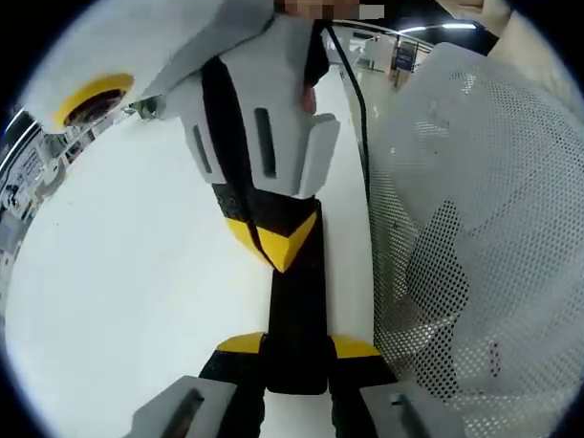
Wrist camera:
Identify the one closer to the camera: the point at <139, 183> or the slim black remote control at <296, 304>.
The slim black remote control at <296, 304>
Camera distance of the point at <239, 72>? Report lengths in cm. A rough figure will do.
Around 5 centimeters
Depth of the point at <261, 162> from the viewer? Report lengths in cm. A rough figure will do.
Around 7 centimeters
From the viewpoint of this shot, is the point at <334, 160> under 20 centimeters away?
No
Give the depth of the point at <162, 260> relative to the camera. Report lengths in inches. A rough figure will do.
Around 6 inches
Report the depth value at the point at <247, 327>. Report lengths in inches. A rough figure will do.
Around 5 inches
